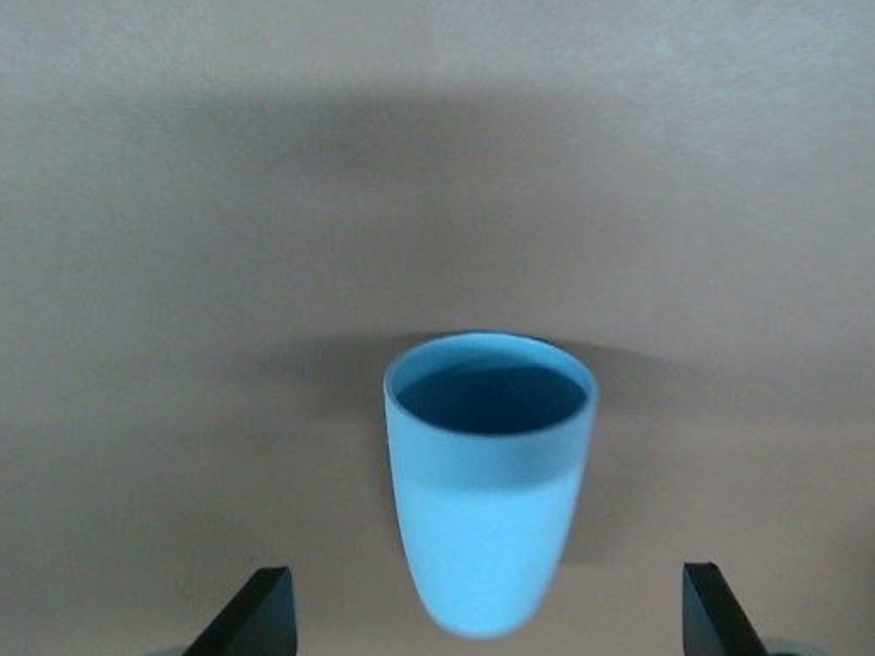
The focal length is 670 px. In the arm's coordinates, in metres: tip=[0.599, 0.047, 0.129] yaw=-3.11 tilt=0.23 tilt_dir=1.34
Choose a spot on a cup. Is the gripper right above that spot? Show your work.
Cup: at (488, 410)
Spot straight below the gripper: (510, 450)
Error right in the image ≈ -0.013 m
Error up in the image ≈ -0.012 m, ignoring height (the point only appears above the landing spot because of the viewpoint)
Image right, in the arm's axes = (cos(yaw), sin(yaw)) = (cos(-3.11), sin(-3.11)) = (-1.000, -0.032)
Image up, in the arm's axes = (-sin(yaw), cos(yaw)) = (0.032, -1.000)
Move = error right * image right + error up * image up = -0.013 * (-1.000, -0.032) + (-0.012) * (0.032, -1.000) = (0.013, 0.012) m
New position = tip + move = (0.599, 0.047) + (0.013, 0.012) = (0.612, 0.059) m
Distance to move = sqrt(0.013^2 + 0.012^2) = 0.018 m
Lined up (within 0.02 m)? 0.018 < 0.02, so yes
